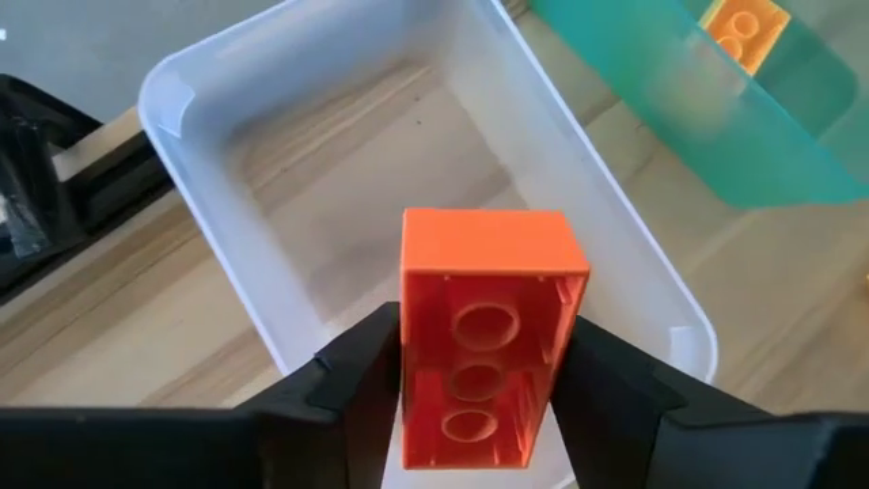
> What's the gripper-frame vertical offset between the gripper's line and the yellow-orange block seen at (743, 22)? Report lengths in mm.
86 up
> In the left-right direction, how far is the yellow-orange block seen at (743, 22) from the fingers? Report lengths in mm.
135 to the right
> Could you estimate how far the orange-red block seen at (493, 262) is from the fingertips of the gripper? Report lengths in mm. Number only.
37
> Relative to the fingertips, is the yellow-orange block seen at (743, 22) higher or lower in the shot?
higher
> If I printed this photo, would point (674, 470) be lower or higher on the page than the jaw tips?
lower
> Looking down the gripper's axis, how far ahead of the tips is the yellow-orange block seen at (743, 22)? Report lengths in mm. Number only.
136
